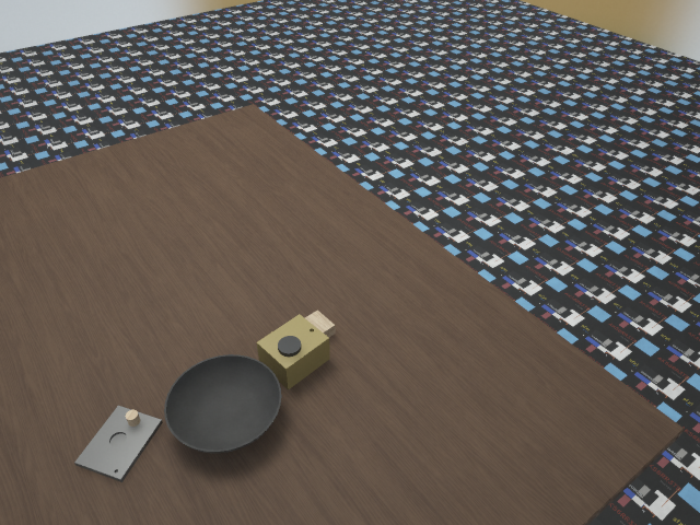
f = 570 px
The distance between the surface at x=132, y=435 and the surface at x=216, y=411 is 13 cm.
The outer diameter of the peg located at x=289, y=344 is 4 cm.
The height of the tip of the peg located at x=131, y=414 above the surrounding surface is 2 cm.
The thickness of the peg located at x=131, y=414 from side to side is 2 cm.
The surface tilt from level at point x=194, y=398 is 33 degrees.
